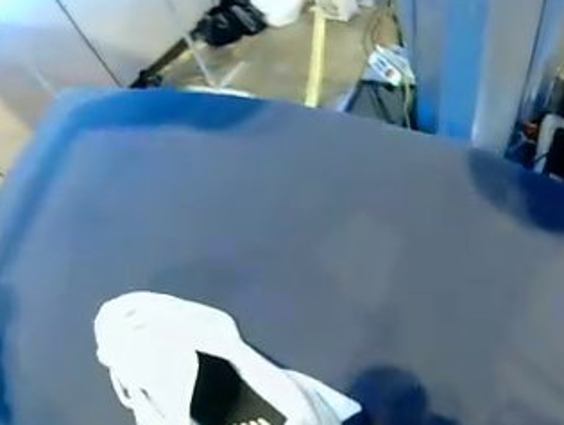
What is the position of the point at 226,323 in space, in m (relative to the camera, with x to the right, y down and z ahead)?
(-0.057, 0.105, 0.359)

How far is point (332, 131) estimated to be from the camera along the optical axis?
1.483 feet

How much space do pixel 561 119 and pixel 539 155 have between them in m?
0.149

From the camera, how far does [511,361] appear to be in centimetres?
25.8

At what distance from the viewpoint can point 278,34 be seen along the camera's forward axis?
6.892 ft

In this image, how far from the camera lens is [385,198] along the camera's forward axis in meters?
0.380

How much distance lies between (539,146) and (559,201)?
2.312 feet

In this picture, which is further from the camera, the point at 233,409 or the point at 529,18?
the point at 529,18

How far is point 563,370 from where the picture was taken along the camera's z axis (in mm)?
236

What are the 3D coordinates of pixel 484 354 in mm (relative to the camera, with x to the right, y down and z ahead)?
(169, 116, 270)

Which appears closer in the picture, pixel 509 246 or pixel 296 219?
pixel 509 246

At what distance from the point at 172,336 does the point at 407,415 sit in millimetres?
200

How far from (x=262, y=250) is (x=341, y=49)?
1724mm

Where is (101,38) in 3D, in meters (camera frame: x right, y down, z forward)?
(-1.063, -1.021, 1.814)

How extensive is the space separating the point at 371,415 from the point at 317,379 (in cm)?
5.7

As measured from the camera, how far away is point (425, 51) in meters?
0.671

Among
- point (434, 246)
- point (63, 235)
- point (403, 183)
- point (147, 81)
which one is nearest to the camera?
point (434, 246)

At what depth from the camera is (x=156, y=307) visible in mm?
330

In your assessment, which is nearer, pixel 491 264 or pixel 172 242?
pixel 491 264

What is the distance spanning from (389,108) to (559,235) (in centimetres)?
82.0

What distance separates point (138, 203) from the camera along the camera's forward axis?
1.649 feet

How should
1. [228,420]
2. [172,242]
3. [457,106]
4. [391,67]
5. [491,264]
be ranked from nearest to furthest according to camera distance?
[228,420]
[491,264]
[172,242]
[457,106]
[391,67]

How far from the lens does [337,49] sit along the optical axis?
1847 mm
